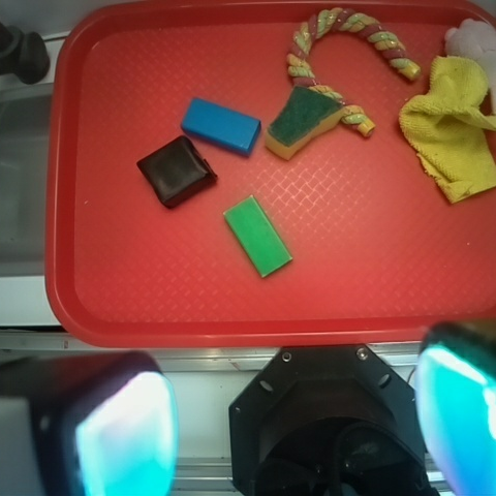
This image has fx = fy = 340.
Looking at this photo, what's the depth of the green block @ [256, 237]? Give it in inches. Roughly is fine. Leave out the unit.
11
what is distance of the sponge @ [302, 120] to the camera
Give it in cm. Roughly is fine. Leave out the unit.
26
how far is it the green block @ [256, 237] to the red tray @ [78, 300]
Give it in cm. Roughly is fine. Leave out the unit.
16
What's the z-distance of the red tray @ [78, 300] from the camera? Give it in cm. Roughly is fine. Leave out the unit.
28
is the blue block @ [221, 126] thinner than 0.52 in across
Nope.
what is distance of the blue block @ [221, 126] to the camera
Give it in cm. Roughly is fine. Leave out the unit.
28
